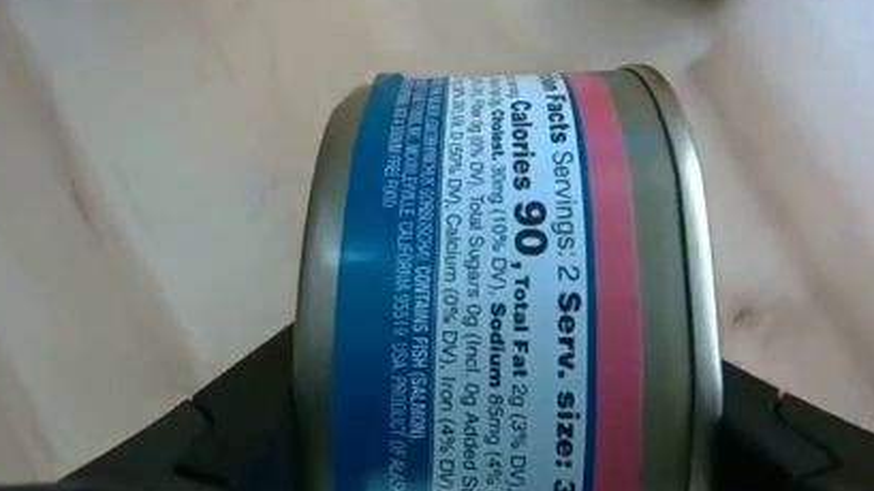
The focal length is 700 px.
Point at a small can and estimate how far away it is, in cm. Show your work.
Location: (509, 353)
Endpoints: (295, 341), (716, 341)
Size in the image = 716 - 295 = 421 px
Physical size: about 4.4 cm
Distance from the camera = focal length * physical size / size in the image = 700 * 4.4 / 421 = 7.3 cm
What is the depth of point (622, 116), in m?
0.083
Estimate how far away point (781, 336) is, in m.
0.205
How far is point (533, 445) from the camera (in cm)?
7.1
